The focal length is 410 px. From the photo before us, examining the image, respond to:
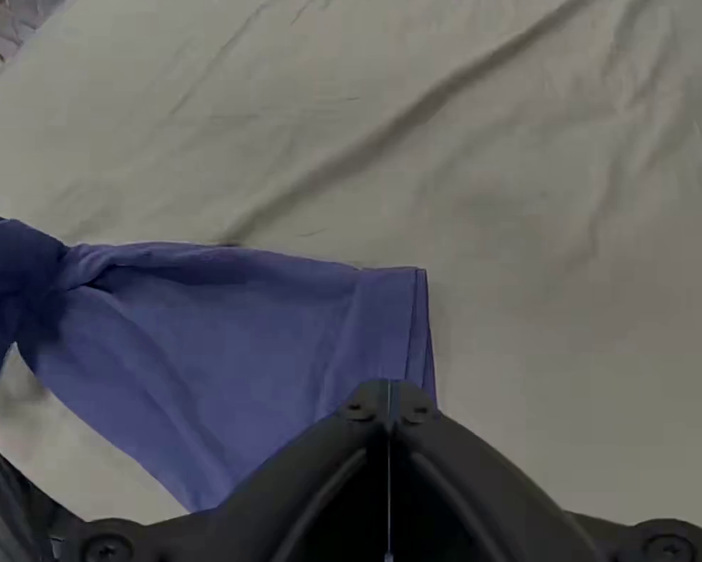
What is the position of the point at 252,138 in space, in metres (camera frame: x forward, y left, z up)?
(0.348, 0.091, 0.126)

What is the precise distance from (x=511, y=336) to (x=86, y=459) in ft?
1.069

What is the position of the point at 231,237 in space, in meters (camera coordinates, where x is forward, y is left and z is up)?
(0.304, 0.091, 0.031)

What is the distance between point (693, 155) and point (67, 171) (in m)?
0.648

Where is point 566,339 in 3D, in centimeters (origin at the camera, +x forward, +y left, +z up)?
(21.9, -12.6, -3.8)

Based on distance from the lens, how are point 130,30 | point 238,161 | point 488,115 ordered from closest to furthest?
point 488,115
point 238,161
point 130,30

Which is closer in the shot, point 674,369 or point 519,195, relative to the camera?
point 674,369

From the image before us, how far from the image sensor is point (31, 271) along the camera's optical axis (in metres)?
0.306

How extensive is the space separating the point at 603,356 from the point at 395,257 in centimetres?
14.6

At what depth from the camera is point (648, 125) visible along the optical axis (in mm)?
257

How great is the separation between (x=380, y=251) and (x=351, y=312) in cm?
4.6

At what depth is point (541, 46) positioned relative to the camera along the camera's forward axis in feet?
1.044

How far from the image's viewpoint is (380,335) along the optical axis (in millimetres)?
247

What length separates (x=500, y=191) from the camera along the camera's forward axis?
267mm

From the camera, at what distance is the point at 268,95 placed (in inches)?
14.53

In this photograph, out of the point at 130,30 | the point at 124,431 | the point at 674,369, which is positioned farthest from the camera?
the point at 130,30

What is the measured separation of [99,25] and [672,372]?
102.0cm

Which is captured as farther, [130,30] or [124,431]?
[130,30]

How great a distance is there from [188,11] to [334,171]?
1.559 ft

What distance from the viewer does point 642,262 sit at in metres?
0.221

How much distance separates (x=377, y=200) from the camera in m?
0.288

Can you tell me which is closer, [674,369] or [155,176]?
[674,369]

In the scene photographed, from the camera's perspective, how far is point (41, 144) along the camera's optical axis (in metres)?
0.469
